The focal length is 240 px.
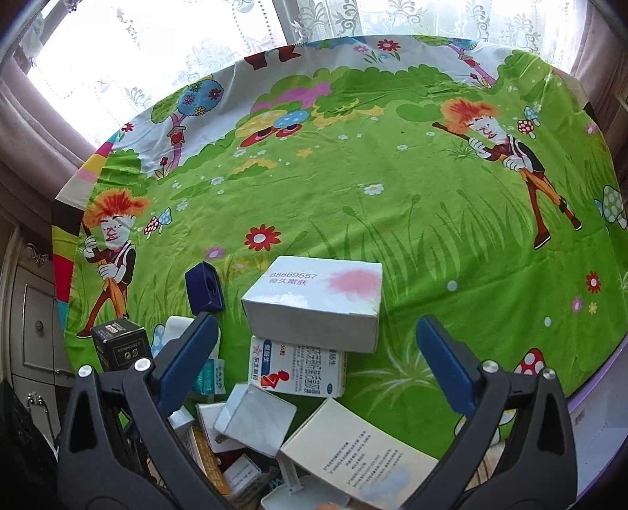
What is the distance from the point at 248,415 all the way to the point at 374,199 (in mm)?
219

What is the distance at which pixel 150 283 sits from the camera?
0.841 ft

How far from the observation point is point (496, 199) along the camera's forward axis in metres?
0.209

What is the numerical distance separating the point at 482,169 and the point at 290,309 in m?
0.263

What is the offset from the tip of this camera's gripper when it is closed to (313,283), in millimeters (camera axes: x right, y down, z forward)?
(-4, -10, 31)

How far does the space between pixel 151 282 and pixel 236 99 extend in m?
0.349

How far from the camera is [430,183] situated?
23.4 cm

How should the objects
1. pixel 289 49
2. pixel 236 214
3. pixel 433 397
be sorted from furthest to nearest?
pixel 289 49 > pixel 236 214 > pixel 433 397

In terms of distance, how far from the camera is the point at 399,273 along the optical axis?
0.201 m

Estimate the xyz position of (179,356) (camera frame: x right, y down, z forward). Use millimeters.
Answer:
(-51, 41, 71)

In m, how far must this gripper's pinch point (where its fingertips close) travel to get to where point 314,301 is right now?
0.013

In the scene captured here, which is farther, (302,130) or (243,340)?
(302,130)

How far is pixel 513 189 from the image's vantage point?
208 millimetres

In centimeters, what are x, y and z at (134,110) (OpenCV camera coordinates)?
(-44.8, -32.5, 39.4)

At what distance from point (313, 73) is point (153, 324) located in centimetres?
46.8

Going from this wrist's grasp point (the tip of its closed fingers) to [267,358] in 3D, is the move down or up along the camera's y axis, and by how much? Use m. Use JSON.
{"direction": "down", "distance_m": 0.045}

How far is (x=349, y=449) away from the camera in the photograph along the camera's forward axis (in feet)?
0.345

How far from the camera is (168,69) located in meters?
0.367

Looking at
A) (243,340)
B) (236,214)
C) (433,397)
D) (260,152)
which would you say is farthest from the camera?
(260,152)

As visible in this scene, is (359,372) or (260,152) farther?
(260,152)

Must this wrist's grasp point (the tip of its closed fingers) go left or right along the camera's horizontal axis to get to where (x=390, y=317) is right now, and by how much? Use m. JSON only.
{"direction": "right", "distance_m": 0.059}

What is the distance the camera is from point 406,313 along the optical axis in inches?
7.31

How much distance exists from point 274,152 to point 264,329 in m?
0.237

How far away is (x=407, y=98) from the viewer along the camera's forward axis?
307mm

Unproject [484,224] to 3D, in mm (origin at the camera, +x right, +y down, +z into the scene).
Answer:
(167, -19, 201)

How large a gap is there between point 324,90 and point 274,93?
93 millimetres
